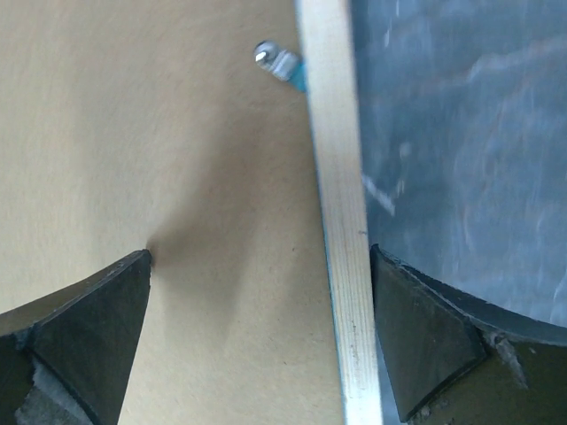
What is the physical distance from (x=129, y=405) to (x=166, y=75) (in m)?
0.15

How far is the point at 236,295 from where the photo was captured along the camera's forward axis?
0.516ft

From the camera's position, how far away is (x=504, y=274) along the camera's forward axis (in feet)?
0.51

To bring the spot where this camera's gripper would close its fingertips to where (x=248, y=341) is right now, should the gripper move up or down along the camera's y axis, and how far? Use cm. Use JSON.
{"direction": "down", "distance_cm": 3.8}

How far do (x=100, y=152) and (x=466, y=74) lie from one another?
13.6 centimetres

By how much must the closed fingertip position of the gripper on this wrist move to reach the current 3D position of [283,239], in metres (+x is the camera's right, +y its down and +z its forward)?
(0.010, -0.007, 0.000)

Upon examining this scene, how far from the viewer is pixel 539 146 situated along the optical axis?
0.14 metres

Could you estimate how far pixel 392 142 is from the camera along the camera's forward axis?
0.472 ft

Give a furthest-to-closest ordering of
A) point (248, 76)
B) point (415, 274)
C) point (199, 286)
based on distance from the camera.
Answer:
1. point (199, 286)
2. point (248, 76)
3. point (415, 274)

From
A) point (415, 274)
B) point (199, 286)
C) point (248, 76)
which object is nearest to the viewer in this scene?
point (415, 274)

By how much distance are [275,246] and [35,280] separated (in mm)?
107

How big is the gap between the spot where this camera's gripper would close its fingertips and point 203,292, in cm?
2.9

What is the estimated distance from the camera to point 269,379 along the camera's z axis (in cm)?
16.8

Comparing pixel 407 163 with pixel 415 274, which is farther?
pixel 407 163

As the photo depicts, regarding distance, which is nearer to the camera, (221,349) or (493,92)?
(493,92)

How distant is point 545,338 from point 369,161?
0.297 ft

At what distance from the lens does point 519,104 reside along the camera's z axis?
139 millimetres

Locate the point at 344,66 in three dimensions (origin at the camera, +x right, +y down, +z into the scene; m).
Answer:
(0.020, -0.048, 0.127)

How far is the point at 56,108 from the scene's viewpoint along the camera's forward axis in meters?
0.14

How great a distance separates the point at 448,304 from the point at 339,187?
56 millimetres

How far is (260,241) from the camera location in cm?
15.0

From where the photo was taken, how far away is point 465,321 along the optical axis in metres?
0.08

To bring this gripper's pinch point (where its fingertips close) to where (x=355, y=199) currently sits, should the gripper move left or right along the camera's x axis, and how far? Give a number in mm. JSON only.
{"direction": "right", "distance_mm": 35}

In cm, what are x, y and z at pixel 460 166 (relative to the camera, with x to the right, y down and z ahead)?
(6.5, -1.7, 14.5)

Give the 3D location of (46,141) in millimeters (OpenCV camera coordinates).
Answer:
(-92, -28, 143)

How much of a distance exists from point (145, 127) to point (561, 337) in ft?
0.43

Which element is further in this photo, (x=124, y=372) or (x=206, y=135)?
(x=206, y=135)
